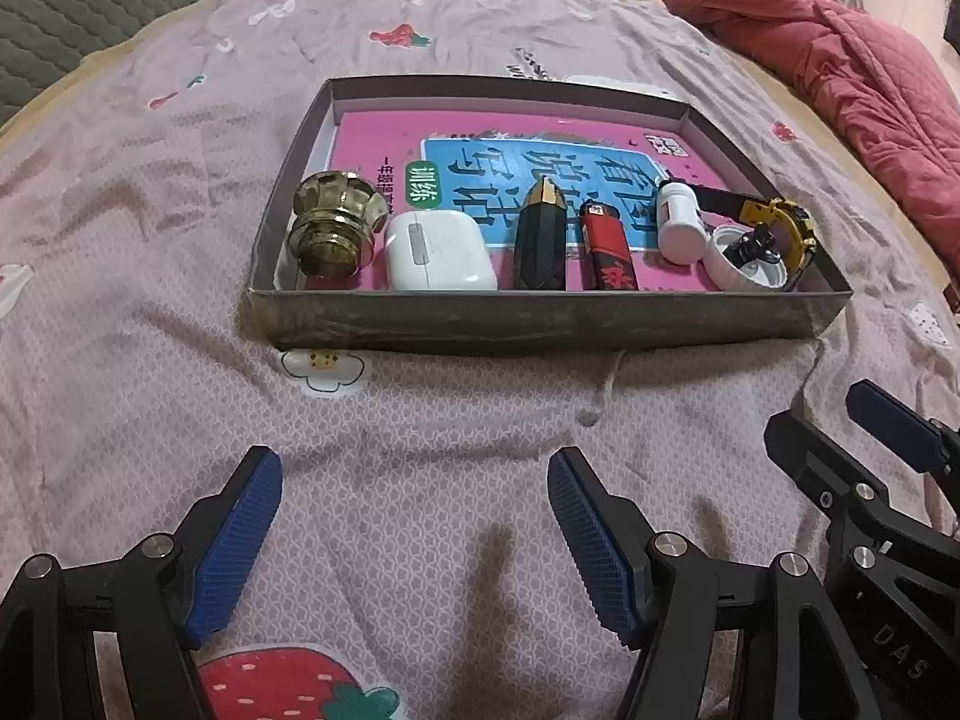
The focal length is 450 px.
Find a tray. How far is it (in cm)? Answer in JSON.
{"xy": [545, 322], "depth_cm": 16.7}
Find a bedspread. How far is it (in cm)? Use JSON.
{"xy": [96, 241], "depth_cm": 21.9}
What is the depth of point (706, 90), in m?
0.391
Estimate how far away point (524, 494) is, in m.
0.150
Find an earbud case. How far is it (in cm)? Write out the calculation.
Pixel: (438, 252)
Edge pixels: (384, 250), (486, 249)
Size in the image = sqrt((486 - 384)^2 + (250 - 249)^2) = 102 px
True size ≈ 4.2 cm
Depth = focal length * true size / size in the image = 450 * 4.2 / 102 = 18.5 cm
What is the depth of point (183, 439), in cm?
14.4
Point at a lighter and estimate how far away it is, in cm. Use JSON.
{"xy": [607, 256], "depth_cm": 19.5}
